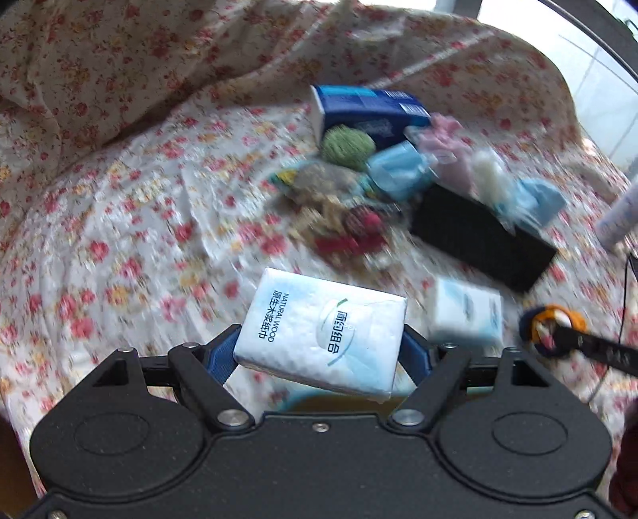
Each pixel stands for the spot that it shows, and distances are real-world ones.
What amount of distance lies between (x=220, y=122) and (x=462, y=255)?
0.394 meters

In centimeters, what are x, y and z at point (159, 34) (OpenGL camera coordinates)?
(-27.3, 37.9, -33.5)

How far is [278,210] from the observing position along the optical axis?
12.47 inches

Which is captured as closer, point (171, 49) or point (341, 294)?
point (341, 294)

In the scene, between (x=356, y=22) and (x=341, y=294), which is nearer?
(x=341, y=294)

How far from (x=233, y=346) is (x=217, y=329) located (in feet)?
0.434

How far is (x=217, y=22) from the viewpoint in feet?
1.130

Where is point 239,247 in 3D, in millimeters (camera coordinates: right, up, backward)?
(-82, 13, -288)

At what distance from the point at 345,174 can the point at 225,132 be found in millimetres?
219

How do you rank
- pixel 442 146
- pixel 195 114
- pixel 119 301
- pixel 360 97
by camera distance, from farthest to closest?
pixel 195 114 > pixel 360 97 > pixel 442 146 > pixel 119 301

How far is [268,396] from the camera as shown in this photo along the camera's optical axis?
0.219 meters

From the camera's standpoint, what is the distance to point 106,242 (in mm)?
273

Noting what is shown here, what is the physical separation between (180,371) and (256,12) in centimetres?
54.7

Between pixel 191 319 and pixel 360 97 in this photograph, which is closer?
pixel 191 319

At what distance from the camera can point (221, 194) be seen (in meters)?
0.321

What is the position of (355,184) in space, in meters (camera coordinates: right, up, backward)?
(0.033, 0.074, -0.286)

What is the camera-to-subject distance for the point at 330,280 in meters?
0.279

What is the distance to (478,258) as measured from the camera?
29.3 cm

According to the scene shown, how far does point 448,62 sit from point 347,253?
1.357 feet

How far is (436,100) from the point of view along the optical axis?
466mm

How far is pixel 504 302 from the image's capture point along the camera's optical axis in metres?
0.284

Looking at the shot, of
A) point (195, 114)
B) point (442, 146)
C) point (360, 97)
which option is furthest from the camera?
point (195, 114)

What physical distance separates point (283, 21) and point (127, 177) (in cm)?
36.5
